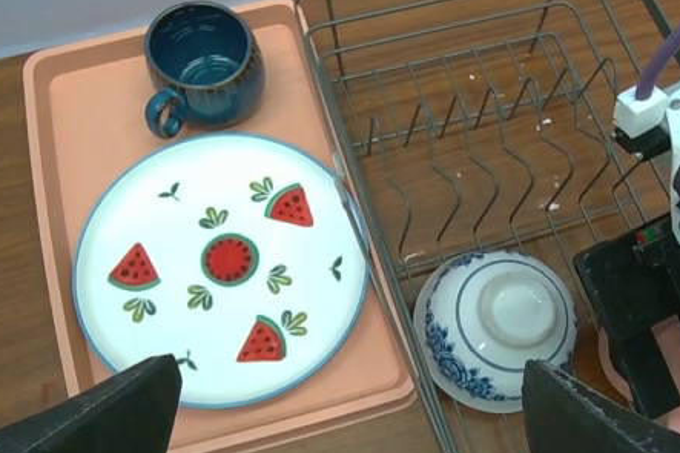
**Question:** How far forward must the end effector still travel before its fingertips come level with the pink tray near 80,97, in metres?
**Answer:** 0.344 m.

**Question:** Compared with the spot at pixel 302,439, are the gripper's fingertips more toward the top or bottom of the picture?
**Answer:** Top.

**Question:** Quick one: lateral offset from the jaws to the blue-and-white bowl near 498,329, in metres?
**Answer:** 0.082 m to the right.

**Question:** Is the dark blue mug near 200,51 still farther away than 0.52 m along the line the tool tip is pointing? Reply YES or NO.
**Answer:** NO.

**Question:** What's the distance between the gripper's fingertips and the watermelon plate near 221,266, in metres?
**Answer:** 0.305 m.

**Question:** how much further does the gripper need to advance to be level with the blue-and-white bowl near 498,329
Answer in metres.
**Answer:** 0.142 m.

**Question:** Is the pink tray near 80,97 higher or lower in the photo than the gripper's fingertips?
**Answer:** Higher.

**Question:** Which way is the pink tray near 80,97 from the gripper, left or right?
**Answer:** Left.

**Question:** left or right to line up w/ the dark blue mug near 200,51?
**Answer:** Left.

